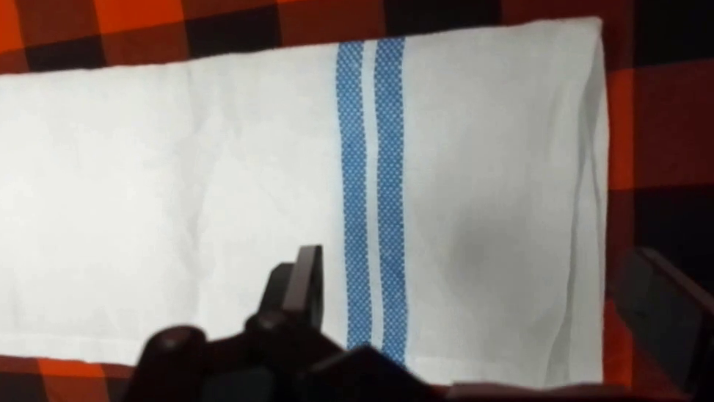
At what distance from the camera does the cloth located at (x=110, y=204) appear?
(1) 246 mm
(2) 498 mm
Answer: 1
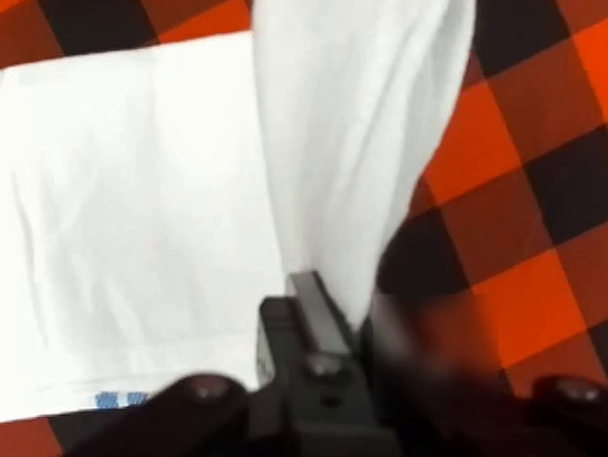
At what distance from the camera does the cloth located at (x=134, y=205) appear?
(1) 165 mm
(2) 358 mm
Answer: 2
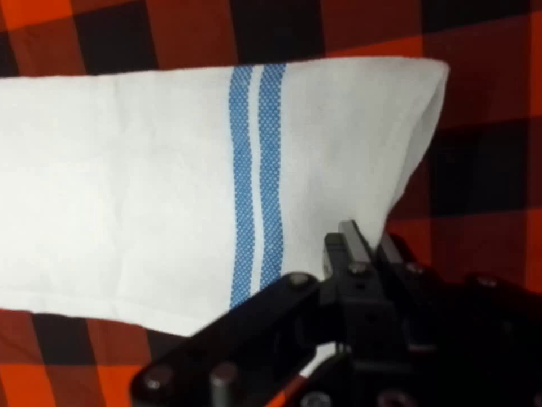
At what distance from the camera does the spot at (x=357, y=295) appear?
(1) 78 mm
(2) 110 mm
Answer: 2
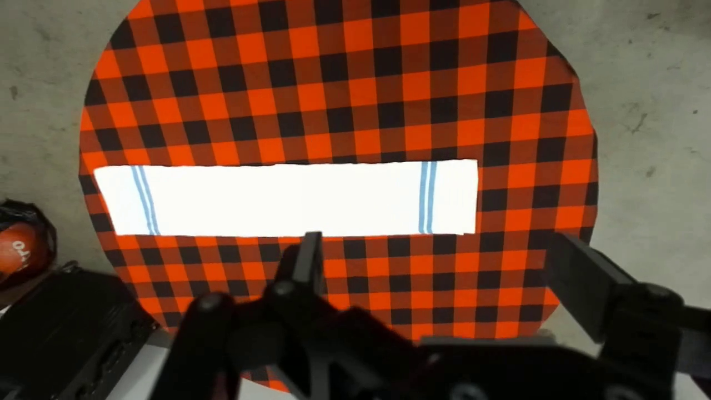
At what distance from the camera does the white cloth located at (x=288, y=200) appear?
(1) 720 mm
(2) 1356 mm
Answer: 1
